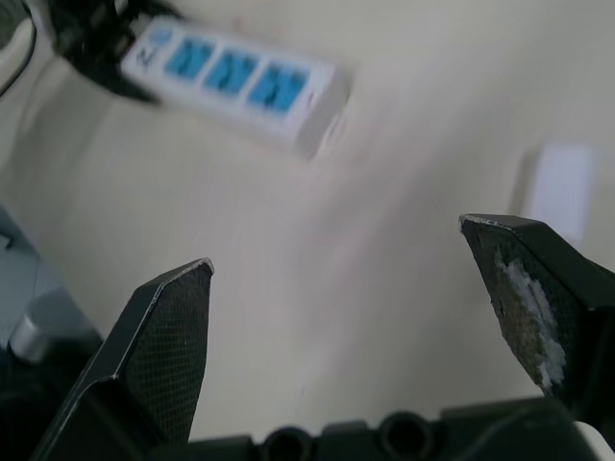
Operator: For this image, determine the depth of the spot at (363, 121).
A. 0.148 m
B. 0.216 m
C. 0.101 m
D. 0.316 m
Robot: B
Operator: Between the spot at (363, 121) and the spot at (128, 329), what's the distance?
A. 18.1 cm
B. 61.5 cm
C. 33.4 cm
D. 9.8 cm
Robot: A
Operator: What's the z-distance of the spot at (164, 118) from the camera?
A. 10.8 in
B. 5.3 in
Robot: A
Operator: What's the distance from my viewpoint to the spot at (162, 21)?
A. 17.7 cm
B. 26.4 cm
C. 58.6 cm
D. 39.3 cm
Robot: B
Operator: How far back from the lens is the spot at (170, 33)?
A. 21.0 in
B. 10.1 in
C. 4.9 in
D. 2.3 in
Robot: B
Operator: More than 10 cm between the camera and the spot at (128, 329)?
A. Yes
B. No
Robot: B
